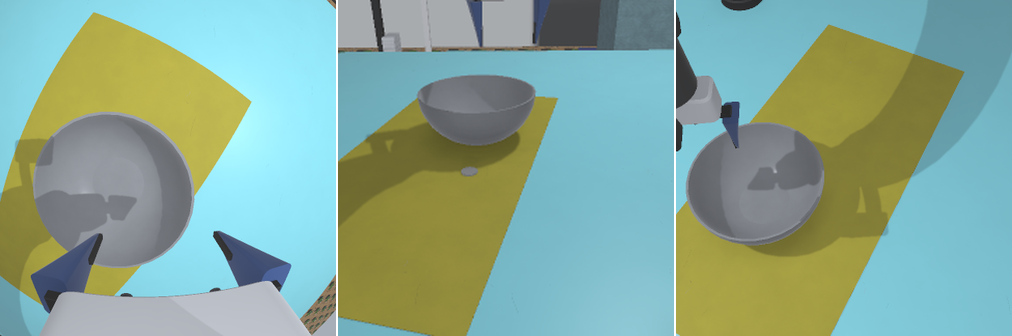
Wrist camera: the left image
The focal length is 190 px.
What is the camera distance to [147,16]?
0.225 m

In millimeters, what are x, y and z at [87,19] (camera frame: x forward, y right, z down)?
(215, -118, -233)

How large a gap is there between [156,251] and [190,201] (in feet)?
0.253

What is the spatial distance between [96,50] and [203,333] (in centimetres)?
31.0

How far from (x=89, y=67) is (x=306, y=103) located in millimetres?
371

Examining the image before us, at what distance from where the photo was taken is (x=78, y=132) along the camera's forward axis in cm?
20.7

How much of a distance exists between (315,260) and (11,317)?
0.894 meters

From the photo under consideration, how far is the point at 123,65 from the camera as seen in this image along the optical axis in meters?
0.237

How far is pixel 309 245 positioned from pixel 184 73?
0.449 metres

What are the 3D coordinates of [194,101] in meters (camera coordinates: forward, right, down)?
(0.256, 0.039, -0.092)

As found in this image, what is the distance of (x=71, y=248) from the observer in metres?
0.207

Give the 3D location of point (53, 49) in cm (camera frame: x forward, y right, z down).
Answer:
(21.8, -17.4, -18.8)

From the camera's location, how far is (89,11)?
212 millimetres

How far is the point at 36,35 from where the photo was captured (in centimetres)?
20.8

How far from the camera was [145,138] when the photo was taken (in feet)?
0.749

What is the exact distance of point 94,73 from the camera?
9.22 inches

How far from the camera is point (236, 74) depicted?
0.254 metres
